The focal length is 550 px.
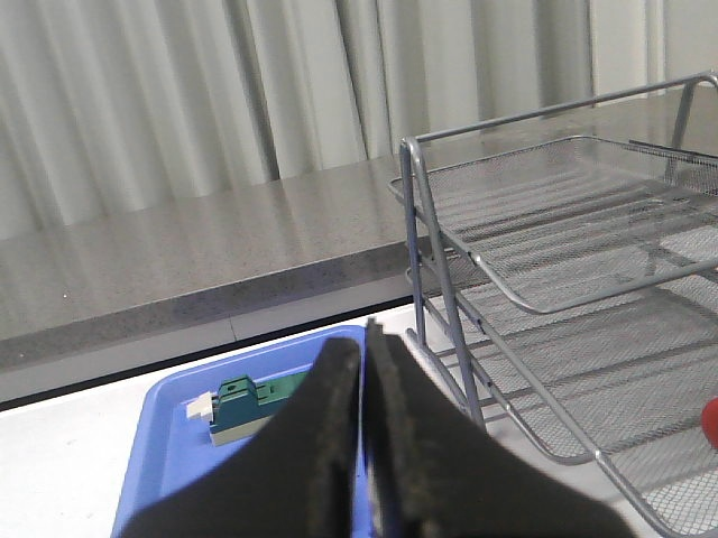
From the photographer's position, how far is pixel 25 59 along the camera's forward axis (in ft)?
3.684

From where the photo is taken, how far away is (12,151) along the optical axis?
1.205 m

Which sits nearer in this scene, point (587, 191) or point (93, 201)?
point (587, 191)

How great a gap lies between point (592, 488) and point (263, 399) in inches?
12.18

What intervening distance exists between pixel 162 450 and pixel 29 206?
36.56 inches

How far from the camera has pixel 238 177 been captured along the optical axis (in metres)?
1.287

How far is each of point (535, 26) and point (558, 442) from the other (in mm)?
1099

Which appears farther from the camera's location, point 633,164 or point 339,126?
point 339,126

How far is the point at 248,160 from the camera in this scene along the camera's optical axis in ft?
4.129

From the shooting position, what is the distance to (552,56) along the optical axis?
1.338m

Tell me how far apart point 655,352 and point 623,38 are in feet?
3.390

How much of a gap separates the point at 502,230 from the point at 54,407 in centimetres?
58.1

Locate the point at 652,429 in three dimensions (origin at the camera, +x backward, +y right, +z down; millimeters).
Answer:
(-446, 235, 149)

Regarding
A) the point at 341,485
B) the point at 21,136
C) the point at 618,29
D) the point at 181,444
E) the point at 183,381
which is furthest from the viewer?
the point at 618,29

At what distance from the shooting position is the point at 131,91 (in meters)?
1.193

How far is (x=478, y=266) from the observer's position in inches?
15.37

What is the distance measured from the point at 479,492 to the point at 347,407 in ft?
0.104

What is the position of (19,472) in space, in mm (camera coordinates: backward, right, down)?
(-579, -356, 239)

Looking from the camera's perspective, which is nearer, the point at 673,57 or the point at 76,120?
the point at 76,120

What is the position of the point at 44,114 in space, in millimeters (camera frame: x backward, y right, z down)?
(-1166, -663, -272)

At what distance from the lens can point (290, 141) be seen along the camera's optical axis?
1.274 m

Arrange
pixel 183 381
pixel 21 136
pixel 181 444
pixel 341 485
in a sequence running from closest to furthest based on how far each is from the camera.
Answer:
pixel 341 485 → pixel 181 444 → pixel 183 381 → pixel 21 136

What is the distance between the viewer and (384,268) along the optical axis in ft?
2.463
